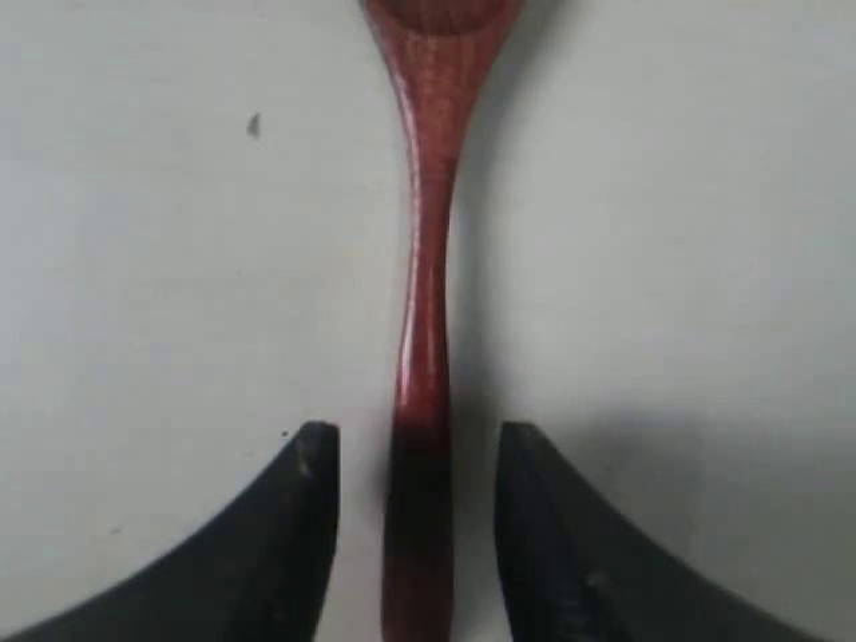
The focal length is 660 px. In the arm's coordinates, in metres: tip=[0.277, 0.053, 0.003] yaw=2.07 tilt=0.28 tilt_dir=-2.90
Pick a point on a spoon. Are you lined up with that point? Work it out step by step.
Spoon: pixel (442, 46)
Spot straight below the gripper: (419, 452)
Offset right in the image ≈ 0.003 m
Offset up in the image ≈ 0.078 m
Image right, in the arm's axes = (cos(yaw), sin(yaw)) = (cos(2.07), sin(2.07)) = (-0.479, 0.878)
Image up, in the arm's axes = (-sin(yaw), cos(yaw)) = (-0.878, -0.479)
Move = offset right × image right + offset up × image up = 0.003 × (-0.479, 0.878) + 0.078 × (-0.878, -0.479) = (-0.070, -0.035) m
New position = tip + move = (0.277, 0.053) + (-0.070, -0.035) = (0.207, 0.018) m
Length of the move = √((-0.070)² + (-0.035)²) = 0.078 m
Lined up (within 0.02 m)? 0.078 ≥ 0.02, so no
